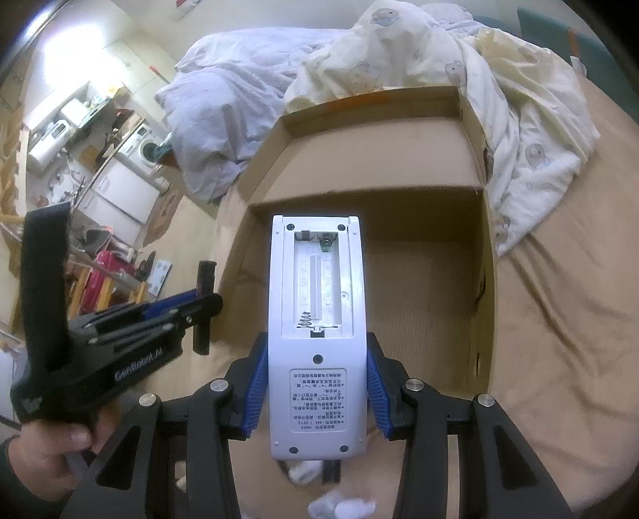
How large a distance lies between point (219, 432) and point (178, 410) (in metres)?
0.019

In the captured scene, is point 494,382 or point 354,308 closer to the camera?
point 354,308

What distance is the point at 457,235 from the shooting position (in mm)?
254

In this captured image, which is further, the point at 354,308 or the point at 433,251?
the point at 433,251

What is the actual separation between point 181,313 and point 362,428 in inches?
5.02

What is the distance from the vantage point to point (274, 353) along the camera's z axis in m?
0.101

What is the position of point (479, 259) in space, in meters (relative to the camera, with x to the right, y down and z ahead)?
(0.163, -0.017, 0.207)

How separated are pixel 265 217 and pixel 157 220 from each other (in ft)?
7.708

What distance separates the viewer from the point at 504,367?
0.192 metres

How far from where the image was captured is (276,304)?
0.106m

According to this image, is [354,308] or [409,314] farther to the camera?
[409,314]

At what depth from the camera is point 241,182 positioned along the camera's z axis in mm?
300

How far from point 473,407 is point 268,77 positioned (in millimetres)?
790

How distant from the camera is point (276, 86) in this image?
534mm

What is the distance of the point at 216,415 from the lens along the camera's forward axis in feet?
0.207

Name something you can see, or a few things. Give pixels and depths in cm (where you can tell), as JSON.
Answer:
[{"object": "white remote", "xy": [318, 319], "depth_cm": 10.7}, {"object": "quilt", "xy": [399, 52]}]

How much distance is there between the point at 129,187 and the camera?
1914 mm

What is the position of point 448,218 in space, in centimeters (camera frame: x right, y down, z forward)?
(13.9, -6.2, 23.0)
